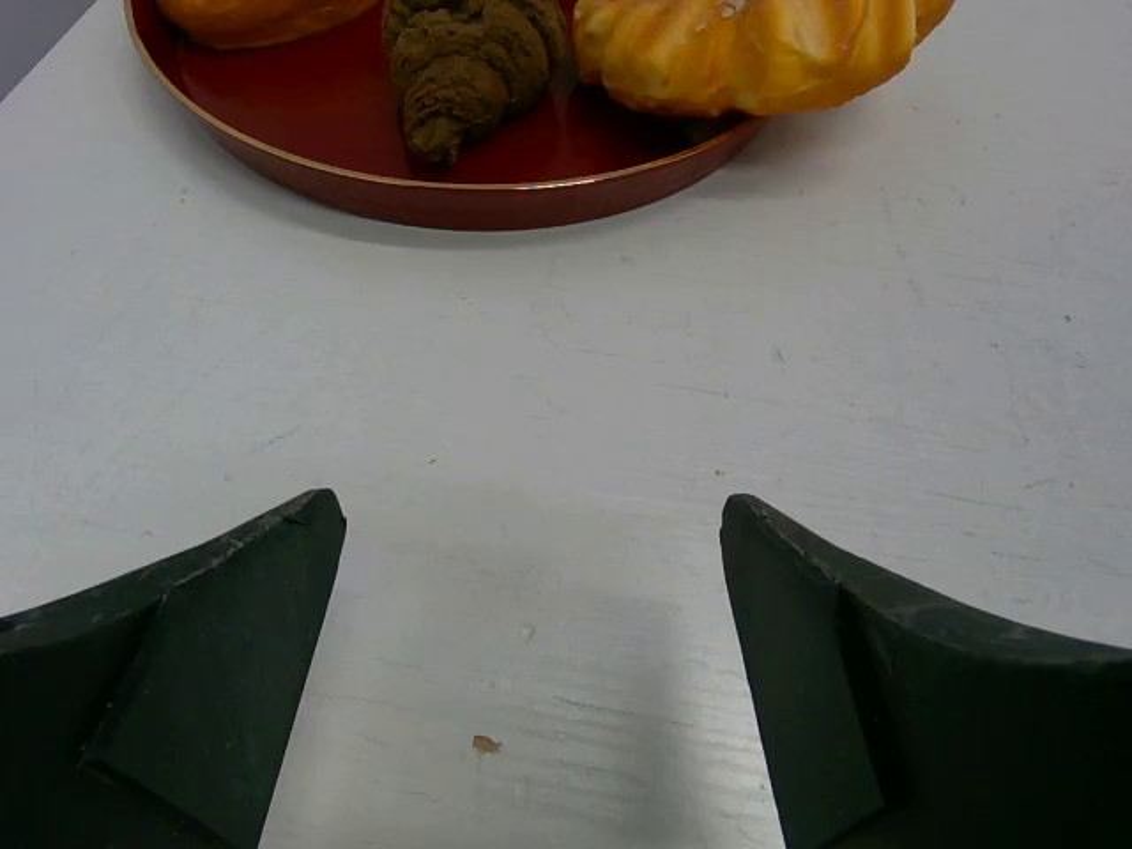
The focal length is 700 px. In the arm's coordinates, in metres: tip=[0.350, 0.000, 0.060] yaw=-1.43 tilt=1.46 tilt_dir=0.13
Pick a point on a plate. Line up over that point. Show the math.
Plate: pixel (305, 110)
Spot straight below the gripper: (521, 589)
Offset right in the image ≈ -0.096 m
Offset up in the image ≈ 0.200 m
Image right, in the arm's axes = (cos(yaw), sin(yaw)) = (cos(-1.43), sin(-1.43)) = (0.140, -0.990)
Image up, in the arm's axes = (-sin(yaw), cos(yaw)) = (0.990, 0.140)
Move = offset right * image right + offset up * image up = -0.096 * (0.140, -0.990) + 0.200 * (0.990, 0.140) = (0.185, 0.123) m
Target = tip + move = (0.350, 0.000) + (0.185, 0.123) = (0.535, 0.123) m
Length of the move = sqrt(0.185^2 + 0.123^2) = 0.222 m
Already lined up (within 0.02 m)? 0.222 >= 0.02, so no
